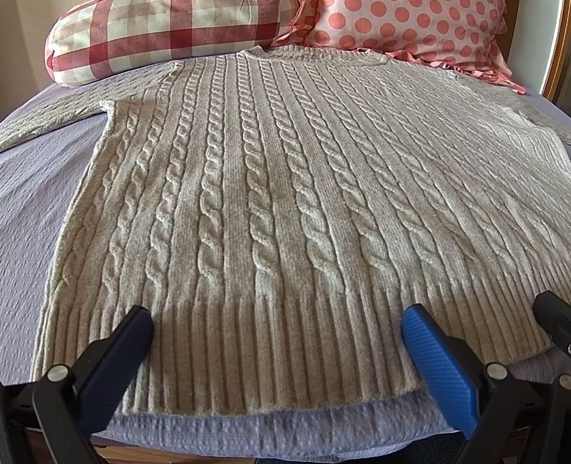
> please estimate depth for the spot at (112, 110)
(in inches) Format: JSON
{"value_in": 9.0}
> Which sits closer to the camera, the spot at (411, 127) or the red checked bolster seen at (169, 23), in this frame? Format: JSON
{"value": "spot at (411, 127)"}
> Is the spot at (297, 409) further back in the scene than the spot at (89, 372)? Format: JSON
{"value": true}
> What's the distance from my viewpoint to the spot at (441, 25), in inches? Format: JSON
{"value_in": 15.2}
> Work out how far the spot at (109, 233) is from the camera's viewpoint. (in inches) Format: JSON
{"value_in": 5.4}
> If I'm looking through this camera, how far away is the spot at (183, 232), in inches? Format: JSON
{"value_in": 5.5}
